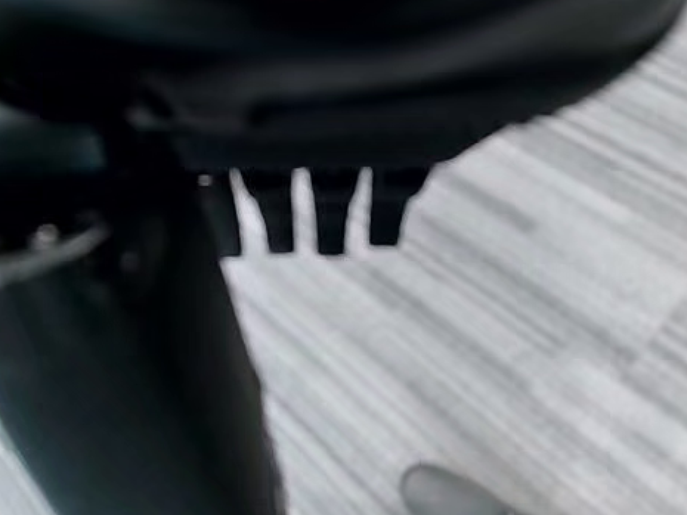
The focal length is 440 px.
Along the camera's viewing axis, the spot at (217,472) is 8.1 cm out.
Along the camera's viewing axis, the spot at (581,164) is 65.1 cm out.
Along the camera's viewing axis, the spot at (319,469) is 61.2 cm out.
